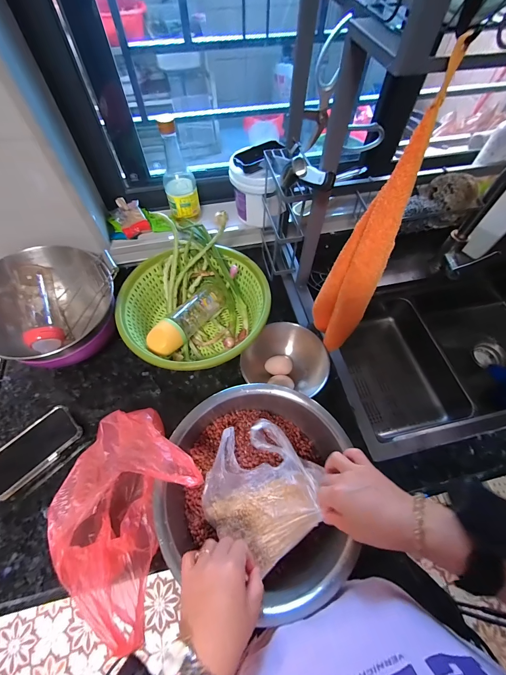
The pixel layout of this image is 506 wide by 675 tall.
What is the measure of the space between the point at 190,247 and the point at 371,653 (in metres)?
0.638

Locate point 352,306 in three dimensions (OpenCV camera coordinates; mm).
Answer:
(158, -49, 452)

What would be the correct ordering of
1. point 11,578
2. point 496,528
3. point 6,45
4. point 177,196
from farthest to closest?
1. point 177,196
2. point 11,578
3. point 6,45
4. point 496,528

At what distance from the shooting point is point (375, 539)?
1.013 feet

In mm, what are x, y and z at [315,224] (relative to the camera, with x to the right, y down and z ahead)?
(103, -187, 473)

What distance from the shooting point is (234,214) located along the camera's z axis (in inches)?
27.41

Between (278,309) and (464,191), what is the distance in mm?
440

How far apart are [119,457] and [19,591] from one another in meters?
0.277

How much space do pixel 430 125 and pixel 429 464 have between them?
20.09 inches

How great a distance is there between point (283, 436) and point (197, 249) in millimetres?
428

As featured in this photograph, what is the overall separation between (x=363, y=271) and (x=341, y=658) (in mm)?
401

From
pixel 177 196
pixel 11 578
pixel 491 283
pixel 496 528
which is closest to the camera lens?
pixel 496 528

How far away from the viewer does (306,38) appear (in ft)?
1.257

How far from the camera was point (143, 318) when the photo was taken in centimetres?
61.8

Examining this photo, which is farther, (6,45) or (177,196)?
(177,196)

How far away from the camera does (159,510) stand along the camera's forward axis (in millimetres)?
392

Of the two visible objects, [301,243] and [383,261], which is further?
[301,243]

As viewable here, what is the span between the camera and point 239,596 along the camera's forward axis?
0.299m

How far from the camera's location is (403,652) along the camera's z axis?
22.7cm

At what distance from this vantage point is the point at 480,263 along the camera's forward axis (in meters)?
0.964

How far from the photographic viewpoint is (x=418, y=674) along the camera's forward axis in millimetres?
203

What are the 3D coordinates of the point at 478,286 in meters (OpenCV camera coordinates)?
(0.800, -0.181, 1.011)
